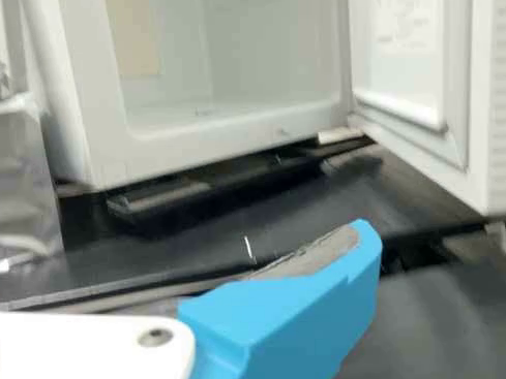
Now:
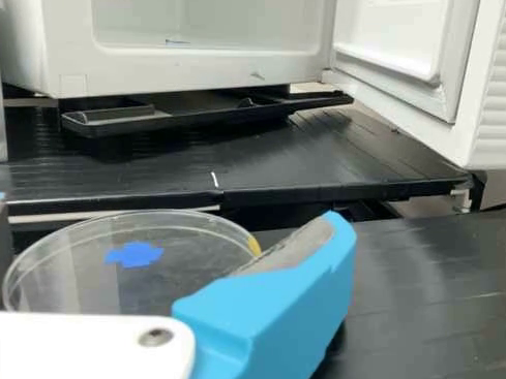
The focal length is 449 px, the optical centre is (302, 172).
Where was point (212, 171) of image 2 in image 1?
[246, 237]
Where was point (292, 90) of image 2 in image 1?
[321, 138]
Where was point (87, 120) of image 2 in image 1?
[128, 203]
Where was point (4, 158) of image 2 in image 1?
[61, 250]
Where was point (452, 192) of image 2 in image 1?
[487, 229]
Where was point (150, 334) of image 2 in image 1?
on the gripper
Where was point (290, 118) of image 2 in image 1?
[320, 168]
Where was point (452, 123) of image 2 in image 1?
[466, 169]
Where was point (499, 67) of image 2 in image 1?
[500, 112]
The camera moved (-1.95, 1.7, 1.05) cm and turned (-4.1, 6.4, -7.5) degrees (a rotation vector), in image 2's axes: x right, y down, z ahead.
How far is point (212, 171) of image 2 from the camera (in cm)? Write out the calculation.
Match in image 1: (246, 237)
Lens distortion: small
Corrected for the turn = (246, 237) rotated by (4.1, -6.4, 7.5) degrees = (189, 194)
Parallax in x = 189 - 212 = -23 px
Pixels from centre = 189 - 302 = -113 px
Depth = (focal length * move right - pixels from centre * move ahead) / parallax = (449 * (-1.95) - (-113) * 1.05) / (-23) = (-875.55 - (-118.65)) / (-23) = -756.9 / (-23) = 32.9 cm
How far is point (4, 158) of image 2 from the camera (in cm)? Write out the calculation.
Match in image 1: (61, 250)
Lens distortion: too large to triangulate
Estimated depth ≈ 31.3 cm
